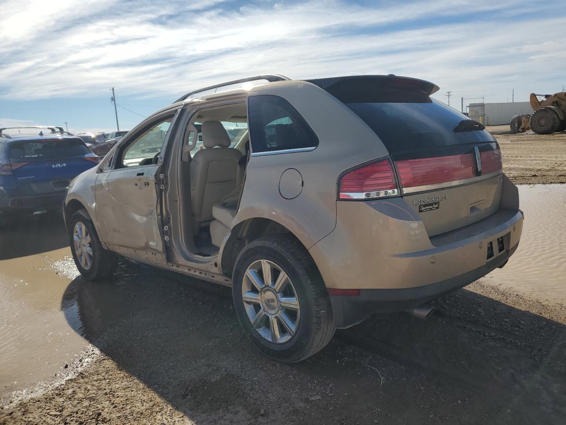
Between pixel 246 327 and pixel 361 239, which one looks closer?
pixel 361 239

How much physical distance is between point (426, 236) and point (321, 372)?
44.6 inches

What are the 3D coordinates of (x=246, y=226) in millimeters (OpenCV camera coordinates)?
(-261, 95, 3373)

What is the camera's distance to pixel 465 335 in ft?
11.2

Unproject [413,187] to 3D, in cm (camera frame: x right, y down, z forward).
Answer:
(74, -14, 269)

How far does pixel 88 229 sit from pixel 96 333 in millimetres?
1554

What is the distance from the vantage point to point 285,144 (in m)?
3.11

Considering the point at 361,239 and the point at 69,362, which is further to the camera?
the point at 69,362

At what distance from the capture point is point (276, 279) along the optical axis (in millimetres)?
3145

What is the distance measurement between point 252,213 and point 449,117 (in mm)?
1501

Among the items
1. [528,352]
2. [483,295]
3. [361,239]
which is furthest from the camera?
[483,295]

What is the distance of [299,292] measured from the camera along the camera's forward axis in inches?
115

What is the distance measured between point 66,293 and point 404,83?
4.05 metres

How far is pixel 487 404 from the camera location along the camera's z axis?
2.62 metres

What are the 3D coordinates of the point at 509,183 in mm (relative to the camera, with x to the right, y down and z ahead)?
(1669, -210, 3512)

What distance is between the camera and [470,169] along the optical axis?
3.05 metres

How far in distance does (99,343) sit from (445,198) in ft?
9.26

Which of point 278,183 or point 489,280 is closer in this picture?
point 278,183

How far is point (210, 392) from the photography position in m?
2.95

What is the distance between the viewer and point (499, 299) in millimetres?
4016

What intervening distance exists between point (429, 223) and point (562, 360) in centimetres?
128

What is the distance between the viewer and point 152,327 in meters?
3.98

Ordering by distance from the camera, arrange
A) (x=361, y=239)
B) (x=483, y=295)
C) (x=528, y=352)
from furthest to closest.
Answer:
1. (x=483, y=295)
2. (x=528, y=352)
3. (x=361, y=239)
